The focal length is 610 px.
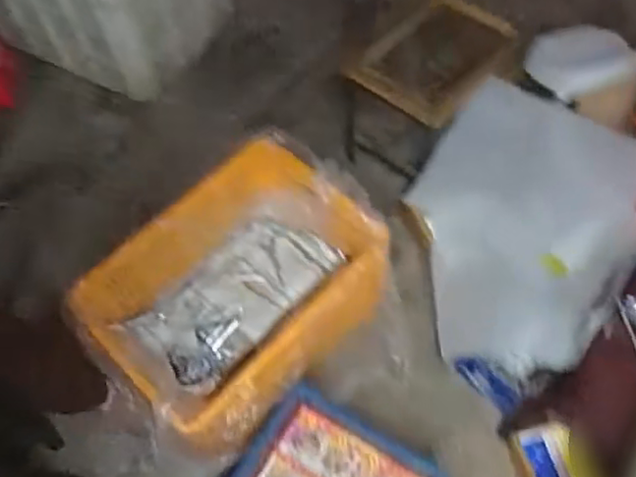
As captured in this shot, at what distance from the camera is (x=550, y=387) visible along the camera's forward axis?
103.5 centimetres

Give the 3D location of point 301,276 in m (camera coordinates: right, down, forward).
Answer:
(-0.034, 0.076, 1.238)

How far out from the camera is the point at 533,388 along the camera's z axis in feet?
3.482

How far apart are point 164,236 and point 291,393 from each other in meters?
0.357

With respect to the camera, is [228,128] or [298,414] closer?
[298,414]

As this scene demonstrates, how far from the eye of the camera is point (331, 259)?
1250 millimetres

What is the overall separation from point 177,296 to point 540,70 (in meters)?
0.831

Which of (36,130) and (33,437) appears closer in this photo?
(33,437)

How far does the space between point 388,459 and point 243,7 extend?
4.258 feet

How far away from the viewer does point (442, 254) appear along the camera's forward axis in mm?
1177

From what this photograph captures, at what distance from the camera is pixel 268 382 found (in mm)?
1016

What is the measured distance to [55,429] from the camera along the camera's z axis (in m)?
1.125

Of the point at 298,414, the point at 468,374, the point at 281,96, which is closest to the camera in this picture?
the point at 298,414

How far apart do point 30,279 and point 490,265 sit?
3.321 ft

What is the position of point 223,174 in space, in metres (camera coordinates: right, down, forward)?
(-0.176, -0.120, 1.148)

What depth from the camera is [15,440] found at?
1.100m

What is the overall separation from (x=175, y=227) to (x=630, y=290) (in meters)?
0.764

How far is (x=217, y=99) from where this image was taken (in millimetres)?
1557

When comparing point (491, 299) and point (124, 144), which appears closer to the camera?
point (491, 299)

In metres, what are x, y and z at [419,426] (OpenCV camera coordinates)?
(0.196, 0.365, 1.191)

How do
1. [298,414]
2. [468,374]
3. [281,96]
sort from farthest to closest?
1. [281,96]
2. [468,374]
3. [298,414]

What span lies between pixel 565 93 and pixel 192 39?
100.8 centimetres

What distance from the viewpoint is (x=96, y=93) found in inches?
61.94
